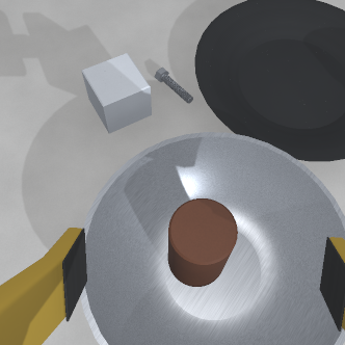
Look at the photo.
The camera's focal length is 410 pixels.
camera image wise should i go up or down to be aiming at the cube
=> Up
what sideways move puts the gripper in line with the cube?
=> 0.053 meters left
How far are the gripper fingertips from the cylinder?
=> 0.027 meters
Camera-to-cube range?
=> 0.253 meters
